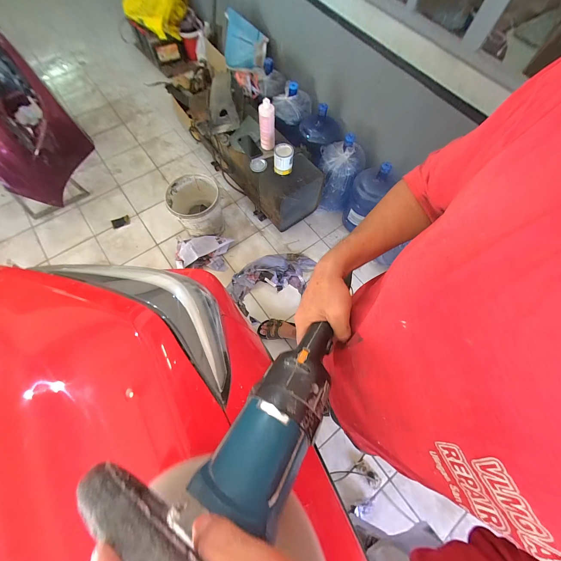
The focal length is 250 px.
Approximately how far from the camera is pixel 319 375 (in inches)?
11.65

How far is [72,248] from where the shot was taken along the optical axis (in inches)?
61.23

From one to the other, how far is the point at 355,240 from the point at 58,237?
76.99 inches

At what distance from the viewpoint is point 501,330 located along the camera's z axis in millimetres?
177

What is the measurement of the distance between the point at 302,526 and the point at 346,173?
148.9 cm

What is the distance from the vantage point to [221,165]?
1.630m

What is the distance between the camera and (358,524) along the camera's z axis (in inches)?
32.44

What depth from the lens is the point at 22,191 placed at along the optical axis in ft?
4.182

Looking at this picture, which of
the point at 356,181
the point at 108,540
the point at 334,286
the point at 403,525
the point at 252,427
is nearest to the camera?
the point at 108,540

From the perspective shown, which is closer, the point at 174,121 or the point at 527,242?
the point at 527,242

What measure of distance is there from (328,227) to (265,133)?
679 mm

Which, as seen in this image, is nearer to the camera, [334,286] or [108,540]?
[108,540]

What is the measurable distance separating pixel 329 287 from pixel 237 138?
1.390 metres

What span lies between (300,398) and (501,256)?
0.224 m

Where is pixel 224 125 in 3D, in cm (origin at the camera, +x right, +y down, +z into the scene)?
(-32.1, -89.7, 142.4)

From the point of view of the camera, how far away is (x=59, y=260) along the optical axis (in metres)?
1.523

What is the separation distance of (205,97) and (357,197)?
1122 millimetres

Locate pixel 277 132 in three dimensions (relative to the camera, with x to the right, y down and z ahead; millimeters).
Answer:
(-16, -831, 1385)

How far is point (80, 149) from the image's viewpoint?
134.4 centimetres

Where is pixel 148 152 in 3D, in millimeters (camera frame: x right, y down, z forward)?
(-985, -953, 1838)

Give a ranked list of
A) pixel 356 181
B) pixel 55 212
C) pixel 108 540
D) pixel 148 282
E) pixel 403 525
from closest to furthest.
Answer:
pixel 108 540
pixel 148 282
pixel 403 525
pixel 356 181
pixel 55 212

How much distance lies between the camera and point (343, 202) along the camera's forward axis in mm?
1596

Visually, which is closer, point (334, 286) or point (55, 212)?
point (334, 286)
